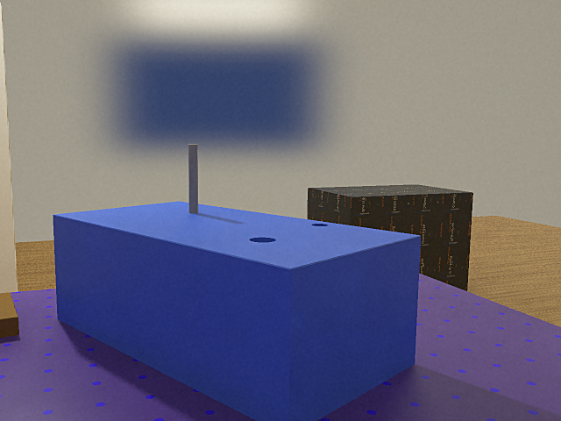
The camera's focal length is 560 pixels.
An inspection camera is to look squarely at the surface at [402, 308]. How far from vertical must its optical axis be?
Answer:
90°.
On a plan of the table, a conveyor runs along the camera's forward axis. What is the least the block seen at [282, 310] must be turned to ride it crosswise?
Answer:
41°.
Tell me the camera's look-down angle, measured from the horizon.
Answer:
8°.
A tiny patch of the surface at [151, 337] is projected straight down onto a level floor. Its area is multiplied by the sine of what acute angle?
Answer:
0°.
